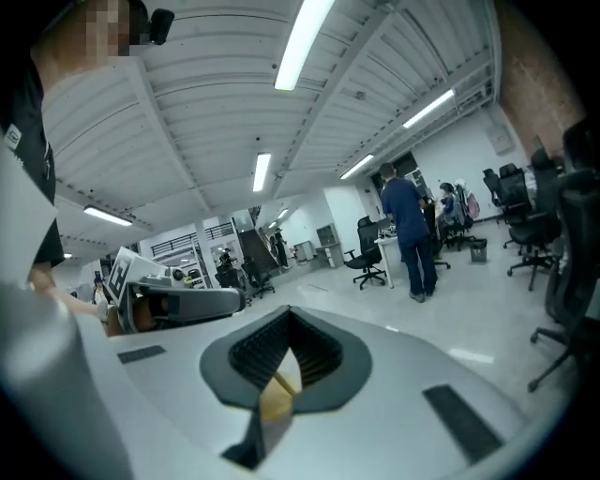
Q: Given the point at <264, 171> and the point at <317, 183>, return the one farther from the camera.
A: The point at <317, 183>.
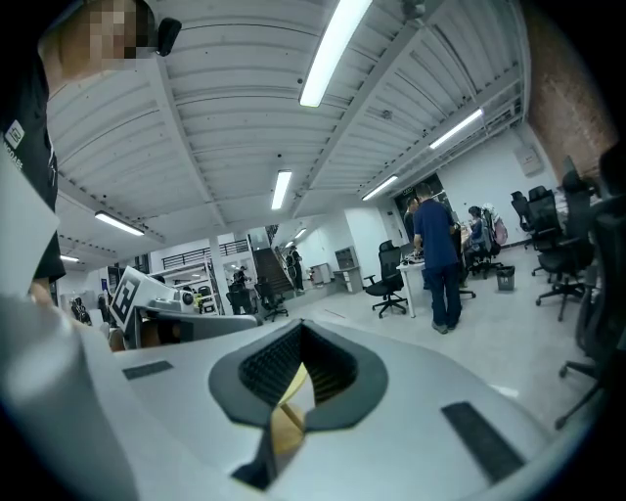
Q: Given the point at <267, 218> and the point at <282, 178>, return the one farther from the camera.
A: The point at <267, 218>.
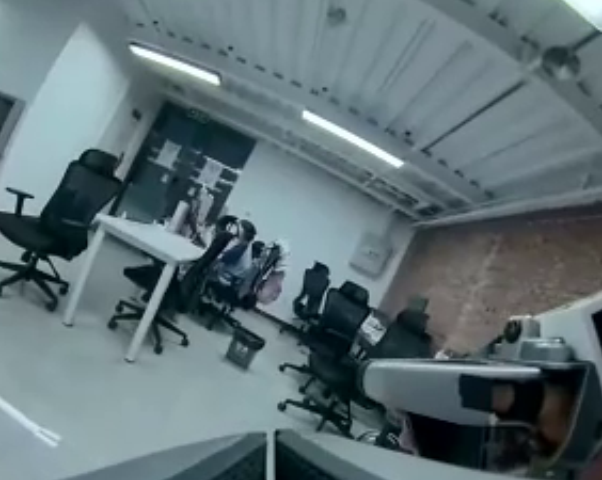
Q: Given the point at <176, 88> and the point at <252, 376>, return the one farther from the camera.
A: The point at <176, 88>.
